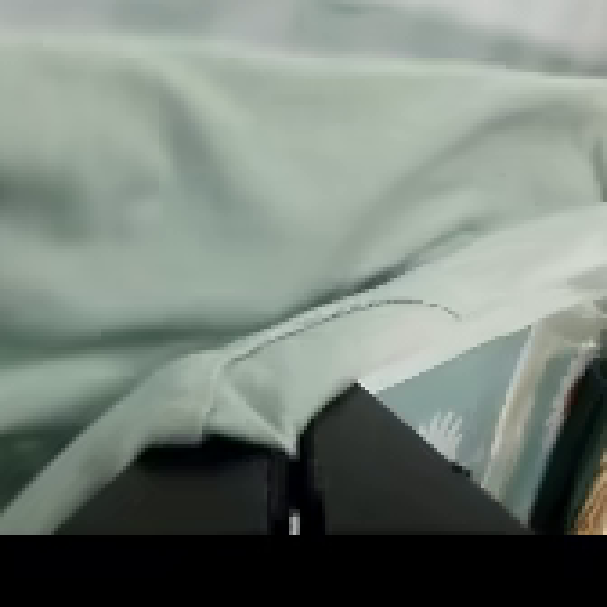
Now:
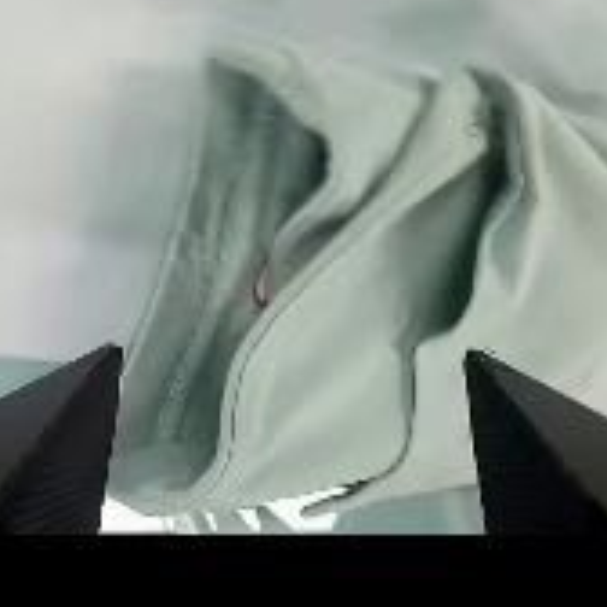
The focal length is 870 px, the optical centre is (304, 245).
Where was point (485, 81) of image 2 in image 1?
moved
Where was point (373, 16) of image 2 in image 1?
out of view
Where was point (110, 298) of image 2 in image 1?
out of view
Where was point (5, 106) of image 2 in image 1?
out of view
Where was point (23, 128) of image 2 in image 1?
out of view
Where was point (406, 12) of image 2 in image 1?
out of view
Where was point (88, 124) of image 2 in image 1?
out of view
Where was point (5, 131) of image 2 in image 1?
out of view
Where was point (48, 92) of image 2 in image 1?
out of view
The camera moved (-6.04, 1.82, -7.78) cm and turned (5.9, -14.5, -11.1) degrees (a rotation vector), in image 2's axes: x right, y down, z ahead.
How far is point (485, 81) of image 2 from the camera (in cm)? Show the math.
Same point in image 1: it moved, so can't triangulate
Depth ≈ 31.1 cm
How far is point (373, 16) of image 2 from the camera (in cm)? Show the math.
Same point in image 1: out of view, so can't triangulate
Depth ≈ 27.7 cm
